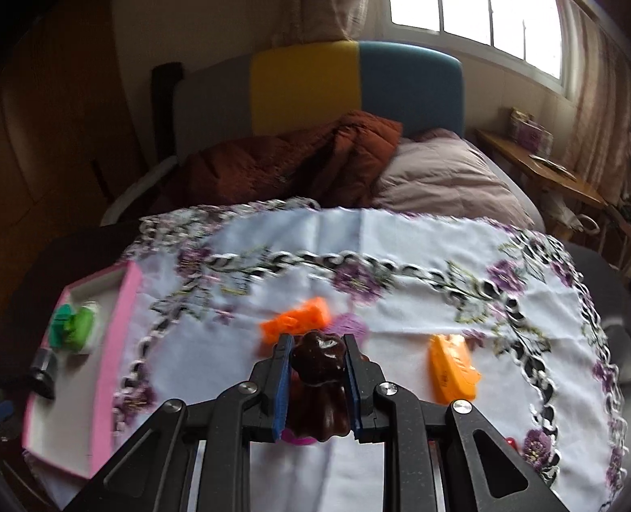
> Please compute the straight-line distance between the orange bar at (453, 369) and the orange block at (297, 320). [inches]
5.6 inches.
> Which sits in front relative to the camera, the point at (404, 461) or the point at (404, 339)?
The point at (404, 461).
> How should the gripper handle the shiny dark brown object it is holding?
Keep a gentle, steady grip, since its smooth, rounded surface could slip.
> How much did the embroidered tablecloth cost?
Can't tell from the photo.
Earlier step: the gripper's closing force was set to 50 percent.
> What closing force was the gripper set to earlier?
The gripper's closing force was set to 50 percent.
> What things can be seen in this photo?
Gripper, dark brown glossy object, orange objects, pink-edged tray, green item, embroidered cloth, sofa or bed, jackets or bedding, window, curtains, side table.
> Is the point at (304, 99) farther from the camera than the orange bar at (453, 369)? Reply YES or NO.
YES.
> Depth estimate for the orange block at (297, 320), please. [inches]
8.3 inches.
